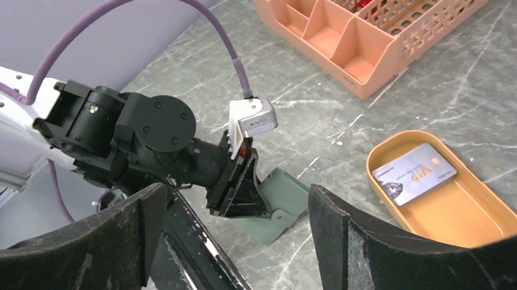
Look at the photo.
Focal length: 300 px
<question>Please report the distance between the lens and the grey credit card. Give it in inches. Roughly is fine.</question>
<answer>Roughly 16 inches from the viewpoint.</answer>
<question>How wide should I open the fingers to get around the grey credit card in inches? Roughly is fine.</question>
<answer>That'd be about 2 inches.</answer>
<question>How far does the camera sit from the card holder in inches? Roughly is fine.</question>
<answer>It's about 17 inches away.</answer>
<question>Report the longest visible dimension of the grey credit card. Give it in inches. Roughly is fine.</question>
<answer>Maybe 3 inches.</answer>
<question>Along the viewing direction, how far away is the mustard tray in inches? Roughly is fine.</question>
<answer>Close to 15 inches.</answer>
